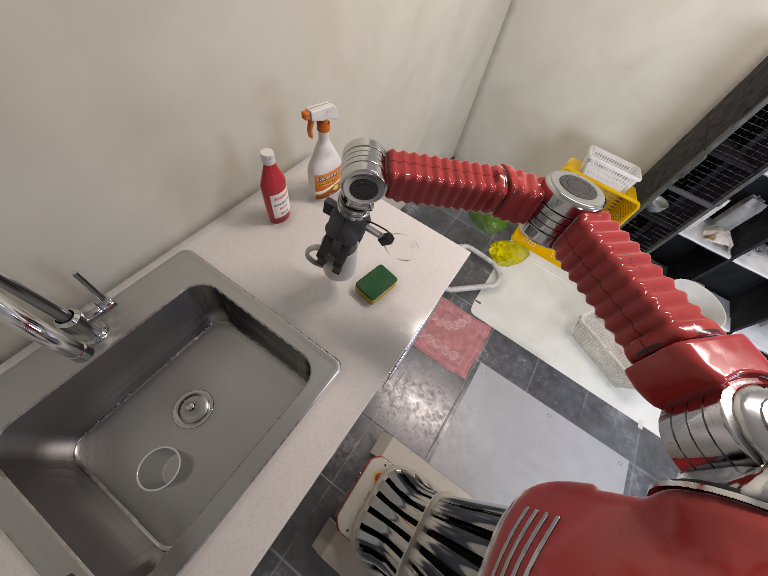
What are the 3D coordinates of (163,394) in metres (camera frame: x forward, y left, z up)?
(0.759, 0.544, -0.263)

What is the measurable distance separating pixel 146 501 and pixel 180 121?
0.80 metres

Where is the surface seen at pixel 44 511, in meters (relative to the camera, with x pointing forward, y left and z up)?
(0.507, 0.558, -0.368)

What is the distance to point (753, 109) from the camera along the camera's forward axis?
124.8 centimetres

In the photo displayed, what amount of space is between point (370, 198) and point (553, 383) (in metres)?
1.71

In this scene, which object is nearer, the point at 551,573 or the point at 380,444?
the point at 551,573

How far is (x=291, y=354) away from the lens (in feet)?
2.42

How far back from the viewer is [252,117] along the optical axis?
2.508ft

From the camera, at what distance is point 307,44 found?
0.78 metres

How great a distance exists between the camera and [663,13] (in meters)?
1.51

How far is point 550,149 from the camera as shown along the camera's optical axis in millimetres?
2200

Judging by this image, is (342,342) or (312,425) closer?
(312,425)

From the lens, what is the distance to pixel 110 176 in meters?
0.58

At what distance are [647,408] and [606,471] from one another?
483 mm

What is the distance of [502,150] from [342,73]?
183.4cm

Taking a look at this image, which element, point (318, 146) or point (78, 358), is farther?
point (318, 146)

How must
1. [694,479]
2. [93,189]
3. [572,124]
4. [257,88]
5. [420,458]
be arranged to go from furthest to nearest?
[572,124] → [420,458] → [257,88] → [93,189] → [694,479]

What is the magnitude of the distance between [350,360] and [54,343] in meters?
0.47

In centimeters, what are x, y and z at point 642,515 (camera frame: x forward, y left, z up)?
(30.7, -25.7, -22.6)

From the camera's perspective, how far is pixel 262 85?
0.74 meters

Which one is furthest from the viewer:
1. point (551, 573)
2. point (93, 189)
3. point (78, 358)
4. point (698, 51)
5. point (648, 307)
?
point (698, 51)

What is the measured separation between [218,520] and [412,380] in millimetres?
1178

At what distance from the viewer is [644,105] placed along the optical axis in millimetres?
1771
